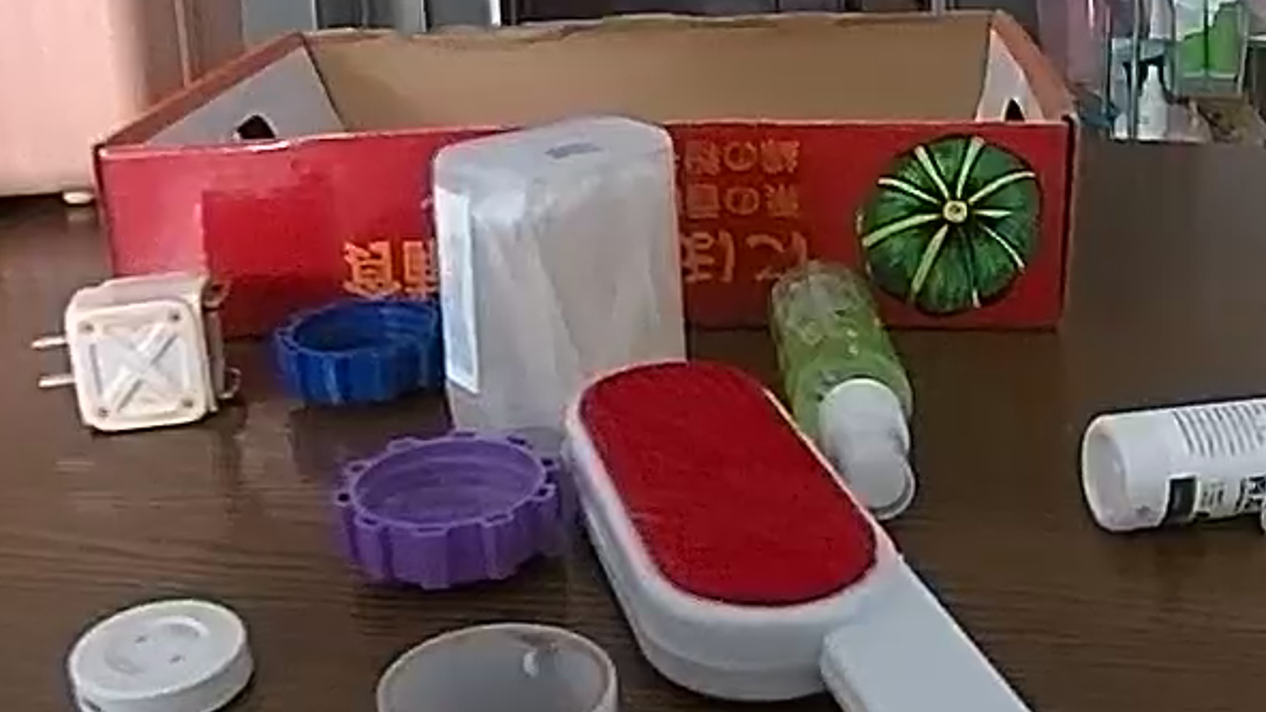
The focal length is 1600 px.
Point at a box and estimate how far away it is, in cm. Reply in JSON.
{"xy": [283, 178], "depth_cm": 49.0}
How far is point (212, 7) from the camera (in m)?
0.733
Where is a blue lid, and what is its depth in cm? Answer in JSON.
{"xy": [353, 351], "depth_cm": 44.5}
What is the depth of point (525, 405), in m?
0.417
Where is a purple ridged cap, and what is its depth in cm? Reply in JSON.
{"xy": [437, 505], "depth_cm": 37.0}
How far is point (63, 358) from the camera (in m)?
0.513
